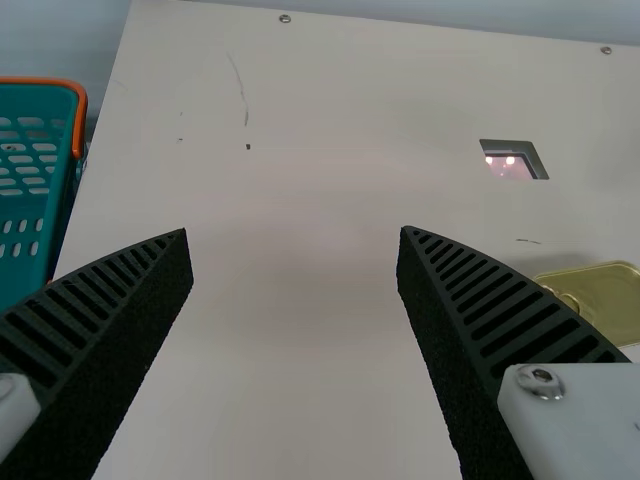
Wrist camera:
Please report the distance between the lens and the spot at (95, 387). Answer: It's about 81 millimeters away.
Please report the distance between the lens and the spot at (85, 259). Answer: It's about 270 millimeters away.
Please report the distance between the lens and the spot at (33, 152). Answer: It's about 462 millimeters away.
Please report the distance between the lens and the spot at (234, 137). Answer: It's about 348 millimeters away.
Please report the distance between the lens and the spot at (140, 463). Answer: It's about 213 millimeters away.
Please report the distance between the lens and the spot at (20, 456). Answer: It's about 61 millimeters away.
